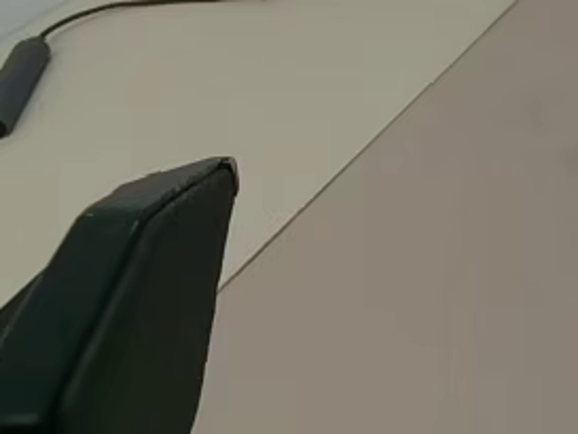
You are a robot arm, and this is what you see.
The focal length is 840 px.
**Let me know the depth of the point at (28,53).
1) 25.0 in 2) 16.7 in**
1

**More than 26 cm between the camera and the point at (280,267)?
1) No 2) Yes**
2

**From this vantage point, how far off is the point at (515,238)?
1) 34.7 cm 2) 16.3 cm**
1

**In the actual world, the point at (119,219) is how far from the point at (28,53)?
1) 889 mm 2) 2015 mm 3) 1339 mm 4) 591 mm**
4

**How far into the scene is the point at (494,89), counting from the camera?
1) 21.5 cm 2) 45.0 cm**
2

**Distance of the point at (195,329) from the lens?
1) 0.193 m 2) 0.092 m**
2

